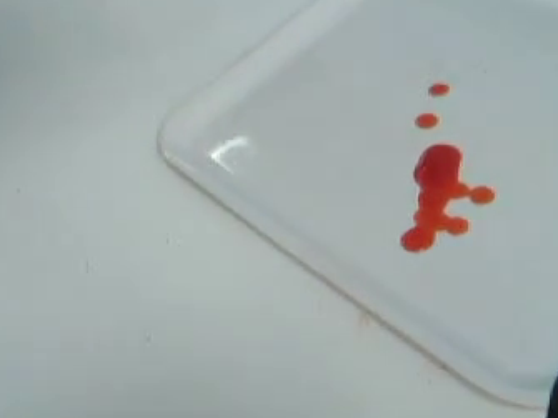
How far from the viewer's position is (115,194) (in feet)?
1.43

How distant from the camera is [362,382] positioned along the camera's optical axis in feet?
1.10

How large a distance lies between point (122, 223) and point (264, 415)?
0.450 ft

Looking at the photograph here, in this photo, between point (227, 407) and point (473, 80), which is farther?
point (473, 80)

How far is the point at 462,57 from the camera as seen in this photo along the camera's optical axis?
0.45 meters

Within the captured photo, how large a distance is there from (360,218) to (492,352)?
0.293ft

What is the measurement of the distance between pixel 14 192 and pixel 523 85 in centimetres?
27.5

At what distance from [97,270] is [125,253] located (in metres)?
0.02

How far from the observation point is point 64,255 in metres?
0.41

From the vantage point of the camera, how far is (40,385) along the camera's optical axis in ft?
1.20

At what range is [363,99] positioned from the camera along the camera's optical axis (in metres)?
0.44

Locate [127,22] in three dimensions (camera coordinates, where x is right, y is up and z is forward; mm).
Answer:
(-99, 122, 536)

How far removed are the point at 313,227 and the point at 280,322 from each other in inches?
2.11

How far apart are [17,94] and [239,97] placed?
151 millimetres

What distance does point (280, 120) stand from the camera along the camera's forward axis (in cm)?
44.5

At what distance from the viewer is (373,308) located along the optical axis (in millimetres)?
356

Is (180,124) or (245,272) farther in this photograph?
(180,124)

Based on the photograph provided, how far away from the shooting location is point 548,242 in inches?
14.31

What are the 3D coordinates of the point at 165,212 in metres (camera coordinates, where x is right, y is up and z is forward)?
(-0.058, -0.002, 0.419)

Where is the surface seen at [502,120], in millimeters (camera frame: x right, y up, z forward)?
(106, 42, 413)
